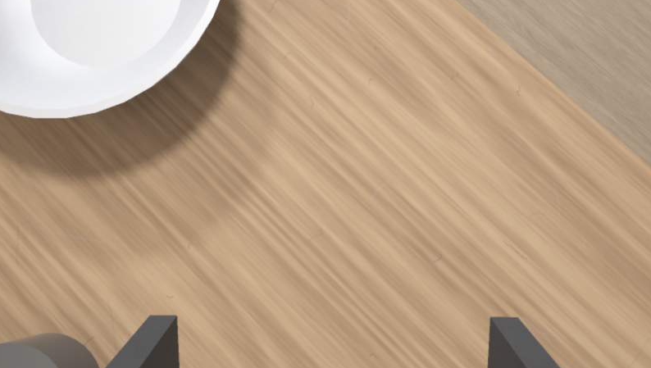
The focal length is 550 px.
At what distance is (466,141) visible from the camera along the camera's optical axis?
19.7cm

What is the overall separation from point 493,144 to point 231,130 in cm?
9.6

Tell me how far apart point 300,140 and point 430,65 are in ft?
0.180

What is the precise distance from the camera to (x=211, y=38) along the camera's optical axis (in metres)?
0.210

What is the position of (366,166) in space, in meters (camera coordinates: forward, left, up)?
(0.199, -0.015, 0.006)

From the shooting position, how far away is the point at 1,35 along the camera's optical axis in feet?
0.673

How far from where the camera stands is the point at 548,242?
7.48 inches

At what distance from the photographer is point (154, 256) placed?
20.2 cm

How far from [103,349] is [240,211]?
0.070m

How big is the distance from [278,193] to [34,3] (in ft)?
0.399

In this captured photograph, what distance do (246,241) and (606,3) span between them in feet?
3.636

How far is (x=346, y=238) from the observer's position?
196 millimetres

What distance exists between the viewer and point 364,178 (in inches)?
7.82

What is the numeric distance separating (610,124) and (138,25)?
3.393 feet

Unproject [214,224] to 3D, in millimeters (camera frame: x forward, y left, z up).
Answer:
(201, 41, -15)

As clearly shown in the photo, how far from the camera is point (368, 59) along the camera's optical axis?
20.4 cm

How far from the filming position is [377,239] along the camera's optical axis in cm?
19.5

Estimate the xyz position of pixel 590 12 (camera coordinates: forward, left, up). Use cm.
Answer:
(106.9, -51.8, 33.5)
